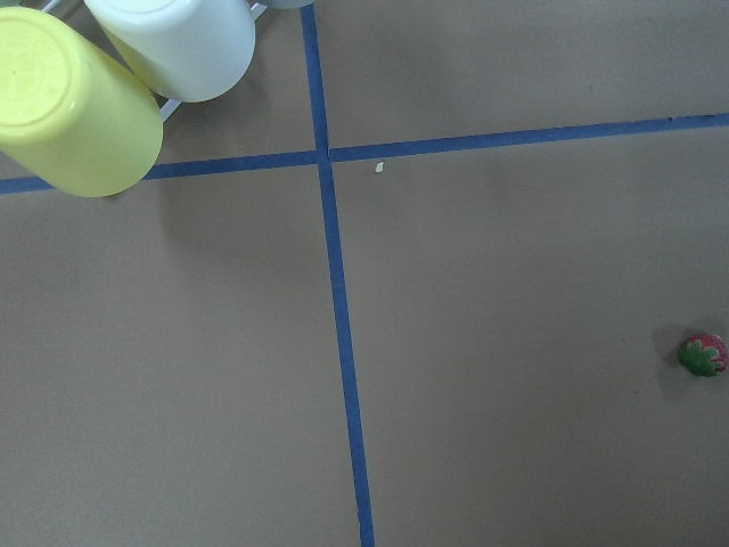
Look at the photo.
[request] Under 4 inches from the camera, pixel (175, 32)?
[reply] No.
[request] Compute the depth of pixel (710, 440) in camera coordinates.
[reply] 15.8 inches.
[request] Depth reading at pixel (553, 495)?
[reply] 15.4 inches.
[request] how far away is pixel (388, 166) from the camera in this shot
[reply] 15.0 inches.
[request] How far away from the viewer does pixel (507, 231) sit?
[reply] 15.3 inches.
[request] dist pixel (507, 231) to pixel (710, 440)?
[reply] 8.8 inches.
